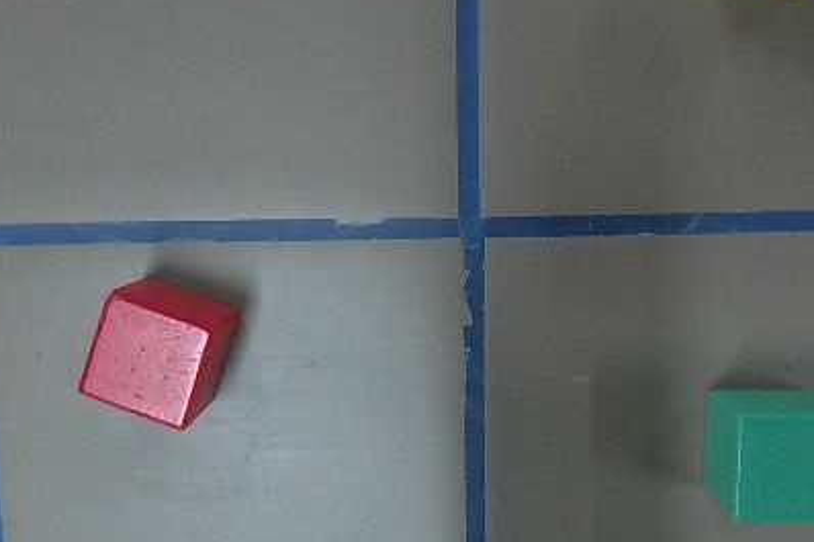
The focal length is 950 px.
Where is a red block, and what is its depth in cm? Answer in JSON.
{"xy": [164, 340], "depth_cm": 40.0}
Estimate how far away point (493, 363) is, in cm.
44.8
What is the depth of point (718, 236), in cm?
43.7
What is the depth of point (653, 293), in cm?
44.2
